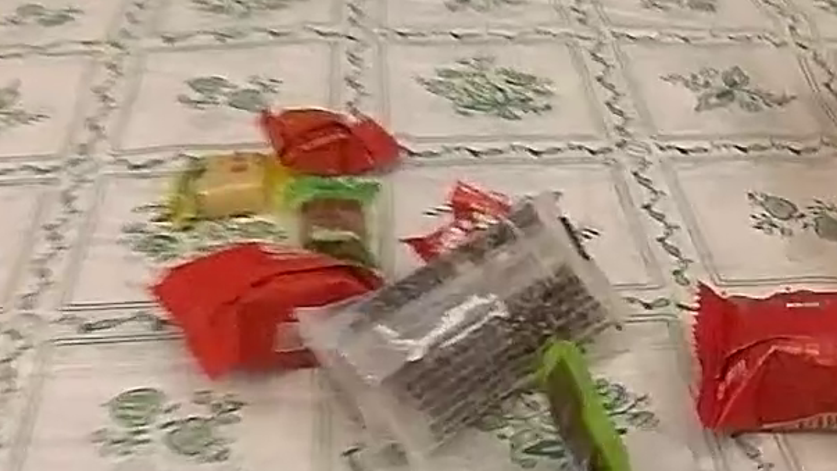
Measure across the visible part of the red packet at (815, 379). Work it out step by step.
Physical span: about 3.6 cm
Opposite edges: (813, 430), (820, 292)
Span in the image = sqrt((820 - 813)^2 + (430 - 292)^2) = 138 px
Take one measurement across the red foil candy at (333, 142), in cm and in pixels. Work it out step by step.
Physical span: about 4.6 cm
Opposite edges: (267, 136), (401, 150)
Span in the image = sqrt((401 - 267)^2 + (150 - 136)^2) = 135 px
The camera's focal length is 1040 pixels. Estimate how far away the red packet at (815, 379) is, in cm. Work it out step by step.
Distance = focal length * physical span / span in the image = 1040 * 3.6 / 138 = 27.1 cm
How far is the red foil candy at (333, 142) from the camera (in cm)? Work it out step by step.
Distance = focal length * physical span / span in the image = 1040 * 4.6 / 135 = 35.4 cm
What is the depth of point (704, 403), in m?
0.262
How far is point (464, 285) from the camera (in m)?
0.263
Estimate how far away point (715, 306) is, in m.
0.282
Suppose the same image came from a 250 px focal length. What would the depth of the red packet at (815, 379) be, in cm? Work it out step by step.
Distance = focal length * physical span / span in the image = 250 * 3.6 / 138 = 6.5 cm
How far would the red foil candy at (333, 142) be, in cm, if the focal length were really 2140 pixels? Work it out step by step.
Distance = focal length * physical span / span in the image = 2140 * 4.6 / 135 = 72.9 cm
